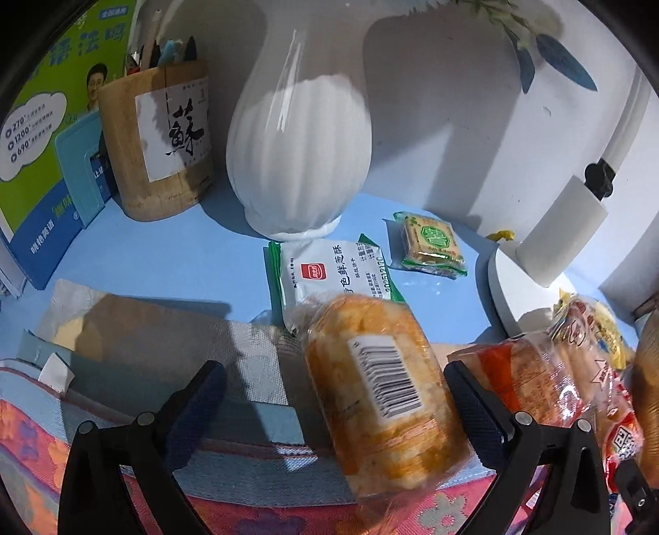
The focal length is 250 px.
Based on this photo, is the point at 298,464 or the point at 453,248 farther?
the point at 453,248

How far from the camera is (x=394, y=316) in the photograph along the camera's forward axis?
0.320 ft

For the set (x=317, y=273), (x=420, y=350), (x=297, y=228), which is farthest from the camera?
(x=297, y=228)

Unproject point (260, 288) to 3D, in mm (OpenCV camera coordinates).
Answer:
(-41, 0, 145)

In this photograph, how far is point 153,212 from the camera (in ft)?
0.525

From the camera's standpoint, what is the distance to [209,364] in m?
0.095

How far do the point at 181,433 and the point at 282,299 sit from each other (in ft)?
0.271

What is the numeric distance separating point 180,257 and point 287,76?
129mm

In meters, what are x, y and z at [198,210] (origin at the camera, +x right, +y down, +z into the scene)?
(-0.108, -0.063, 0.180)

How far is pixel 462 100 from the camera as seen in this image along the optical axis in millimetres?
140

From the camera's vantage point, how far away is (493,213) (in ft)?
0.710

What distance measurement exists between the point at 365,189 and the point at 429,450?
0.711ft

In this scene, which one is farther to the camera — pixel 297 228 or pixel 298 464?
pixel 297 228

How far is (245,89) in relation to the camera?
98mm

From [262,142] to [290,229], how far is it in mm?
63

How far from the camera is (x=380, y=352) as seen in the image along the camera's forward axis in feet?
0.277

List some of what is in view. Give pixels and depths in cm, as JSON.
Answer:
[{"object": "small green biscuit pack", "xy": [431, 240], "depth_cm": 17.3}, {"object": "wooden pen cup", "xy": [159, 140], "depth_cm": 12.1}, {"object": "white-green packet", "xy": [334, 273], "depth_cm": 13.4}, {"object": "white vase", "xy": [299, 144], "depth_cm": 10.7}, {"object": "barcode", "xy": [381, 391], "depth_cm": 7.5}]

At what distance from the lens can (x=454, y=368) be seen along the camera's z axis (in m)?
0.099
